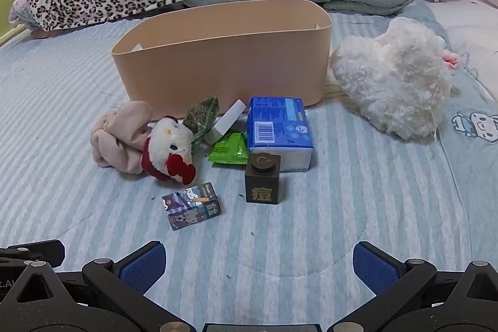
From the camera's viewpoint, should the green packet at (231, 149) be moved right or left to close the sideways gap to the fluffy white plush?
Right
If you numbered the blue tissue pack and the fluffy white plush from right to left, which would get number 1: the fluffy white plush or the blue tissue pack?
The fluffy white plush
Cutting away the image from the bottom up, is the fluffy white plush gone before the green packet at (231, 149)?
No
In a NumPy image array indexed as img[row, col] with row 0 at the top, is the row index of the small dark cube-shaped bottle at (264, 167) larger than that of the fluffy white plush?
Yes
